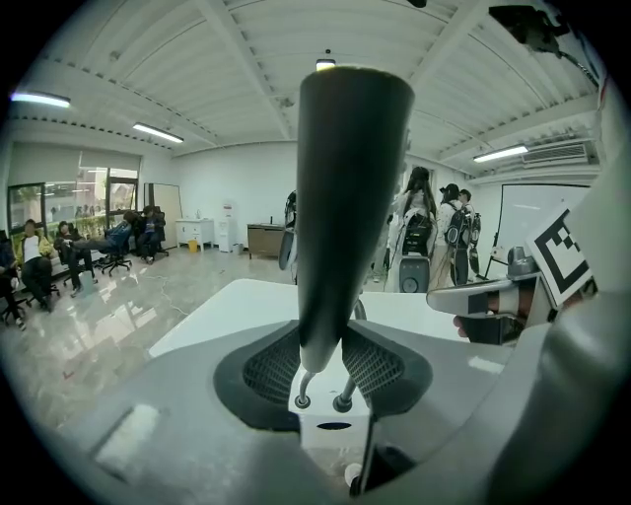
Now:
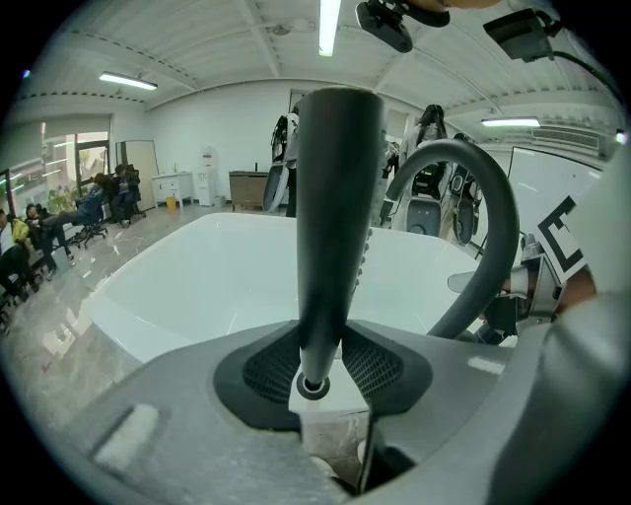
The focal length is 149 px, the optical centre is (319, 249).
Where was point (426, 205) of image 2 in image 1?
[416, 261]
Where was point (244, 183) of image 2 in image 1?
[260, 236]
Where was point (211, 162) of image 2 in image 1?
[231, 213]
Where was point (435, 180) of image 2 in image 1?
[423, 239]
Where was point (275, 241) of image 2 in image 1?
[286, 304]
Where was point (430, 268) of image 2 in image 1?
[418, 322]
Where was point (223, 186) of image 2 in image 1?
[241, 235]
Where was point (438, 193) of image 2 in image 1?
[426, 251]
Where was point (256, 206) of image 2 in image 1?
[271, 256]
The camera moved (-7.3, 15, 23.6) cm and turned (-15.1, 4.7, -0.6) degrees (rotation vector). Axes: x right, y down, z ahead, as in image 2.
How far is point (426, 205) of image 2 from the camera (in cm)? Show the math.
In image 1: (416, 261)
Lens distortion: too large to triangulate
Estimated depth: about 97.5 cm
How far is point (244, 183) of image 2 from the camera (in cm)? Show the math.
In image 1: (260, 236)
Lens distortion: too large to triangulate
Estimated depth: about 236.3 cm
